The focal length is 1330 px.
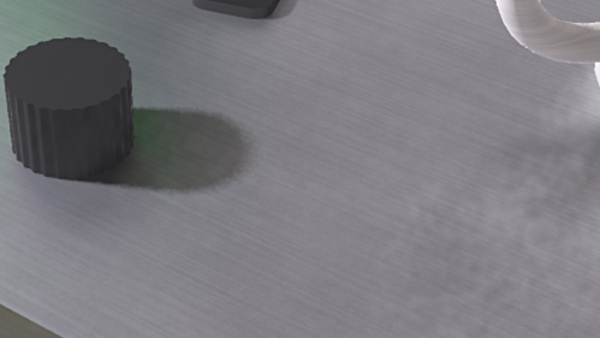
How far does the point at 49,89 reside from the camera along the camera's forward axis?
306 millimetres

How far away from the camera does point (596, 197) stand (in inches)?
12.44

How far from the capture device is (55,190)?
309mm

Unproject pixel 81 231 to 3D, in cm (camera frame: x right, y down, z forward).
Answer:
(-5.0, 1.4, 29.9)

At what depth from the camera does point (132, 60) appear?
35.2cm

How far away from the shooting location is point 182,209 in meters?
0.306

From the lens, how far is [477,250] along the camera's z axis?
0.983 feet

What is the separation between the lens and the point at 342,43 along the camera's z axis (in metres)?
0.362

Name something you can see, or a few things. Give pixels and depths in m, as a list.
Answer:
- cap (70,107): 0.301 m

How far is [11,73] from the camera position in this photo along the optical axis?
1.017 ft
